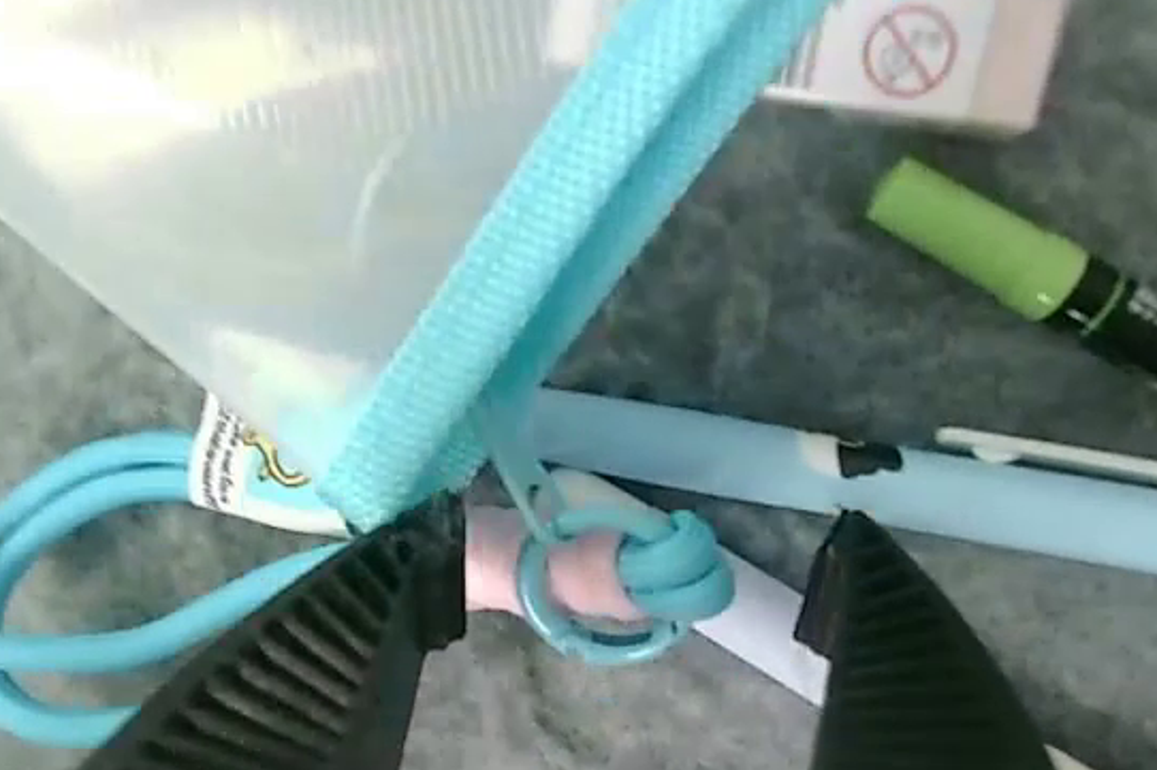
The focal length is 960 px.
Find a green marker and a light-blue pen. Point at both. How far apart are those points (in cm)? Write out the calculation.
Green marker: pixel (997, 242), depth ≈ 12.4 cm
Light-blue pen: pixel (795, 470), depth ≈ 13.3 cm
Difference in the image plane ≈ 3.8 cm
Depth difference = 13.3 − 12.4 = 0.9 cm
Distance = √(difference in the image plane² + depth difference²) = √(3.8² + 0.9²) = 3.9 cm
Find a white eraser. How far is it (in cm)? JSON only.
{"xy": [901, 43], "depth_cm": 12.7}
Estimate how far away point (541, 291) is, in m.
0.120
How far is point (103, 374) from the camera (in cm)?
17.1
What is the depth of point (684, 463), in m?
0.138
